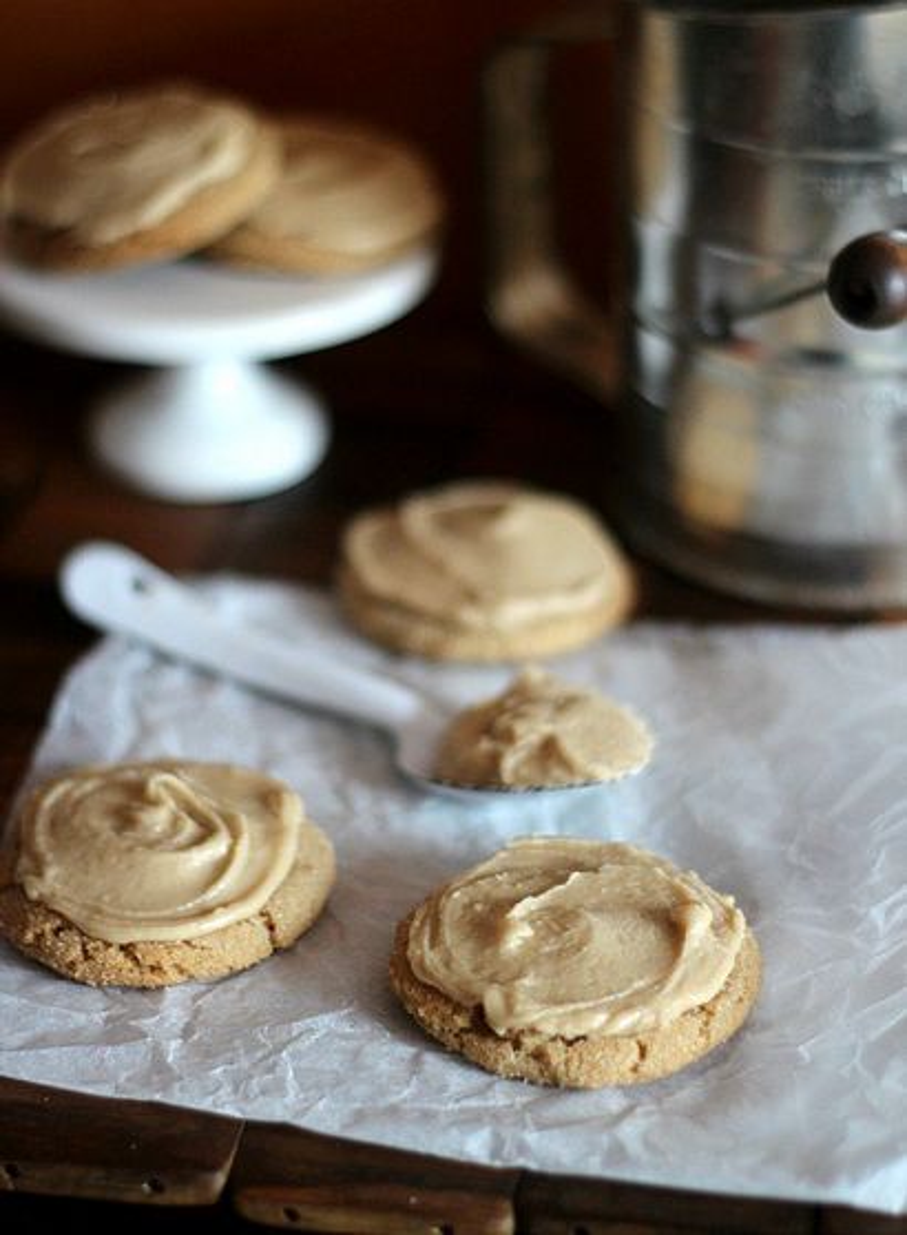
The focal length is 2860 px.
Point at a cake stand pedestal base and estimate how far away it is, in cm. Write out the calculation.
Location: (211, 432)
Edge pixels: (89, 434), (326, 430)
Size in pixels = √((326 − 89)² + (434 − 430)²) = 237 px
True size ≈ 6.6 cm
Depth = focal length × true size ÷ size in pixels = 2860 × 6.6 ÷ 237 = 79.6 cm
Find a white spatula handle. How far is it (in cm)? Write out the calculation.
Location: (220, 638)
Edge pixels: (60, 572), (410, 718)
Size in pixels = √((410 − 60)² + (718 − 572)²) = 379 px
True size ≈ 9.5 cm
Depth = focal length × true size ÷ size in pixels = 2860 × 9.5 ÷ 379 = 71.7 cm
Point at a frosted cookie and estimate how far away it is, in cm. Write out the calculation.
Location: (576, 966)
Edge pixels: (394, 957), (757, 970)
Size in pixels = √((757 − 394)² + (970 − 957)²) = 363 px
True size ≈ 7.5 cm
Depth = focal length × true size ÷ size in pixels = 2860 × 7.5 ÷ 363 = 59.1 cm
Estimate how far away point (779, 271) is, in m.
0.679
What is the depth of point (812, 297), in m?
0.678
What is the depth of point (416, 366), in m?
0.860
